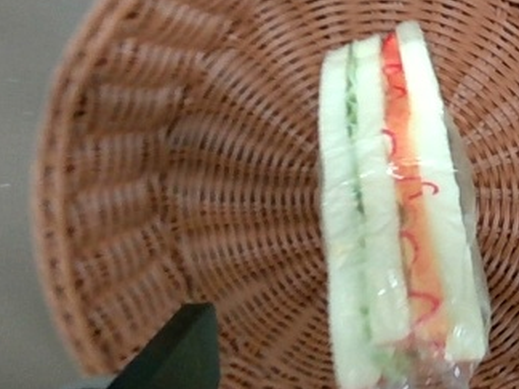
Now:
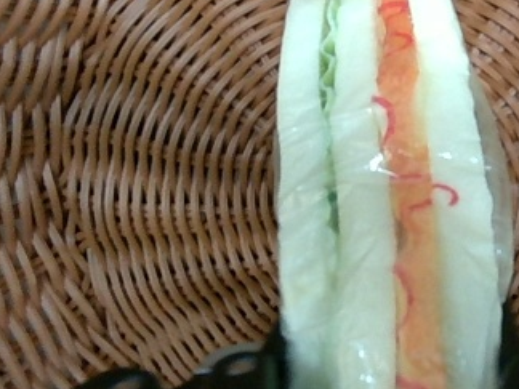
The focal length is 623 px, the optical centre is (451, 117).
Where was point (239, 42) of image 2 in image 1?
[292, 88]
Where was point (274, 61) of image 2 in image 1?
[316, 102]
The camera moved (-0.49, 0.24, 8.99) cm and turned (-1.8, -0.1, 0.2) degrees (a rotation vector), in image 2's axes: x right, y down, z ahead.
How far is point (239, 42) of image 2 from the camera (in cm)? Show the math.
In image 1: (292, 88)
Lens distortion: small
Corrected for the turn = (292, 88) rotated by (1.8, 0.1, -0.2) degrees = (293, 69)
Disparity in x = 293 − 239 = 54 px
Pixels from centre = 293 − 451 = -158 px
Depth = (focal length × move right − pixels from centre × move ahead) ÷ disparity = (623 × (-0.49) − (-158) × 8.99) ÷ 54 = (-305.27 − (-1420.42)) ÷ 54 = 1115.15 ÷ 54 = 20.7 cm
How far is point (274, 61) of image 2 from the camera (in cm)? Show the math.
In image 1: (316, 102)
Lens distortion: small
Corrected for the turn = (316, 102) rotated by (1.8, 0.1, -0.2) degrees = (317, 83)
Disparity in x = 317 − 274 = 43 px
Pixels from centre = 317 − 451 = -134 px
Depth = (focal length × move right − pixels from centre × move ahead) ÷ disparity = (623 × (-0.49) − (-134) × 8.99) ÷ 43 = (-305.27 − (-1204.66)) ÷ 43 = 899.39 ÷ 43 = 20.9 cm
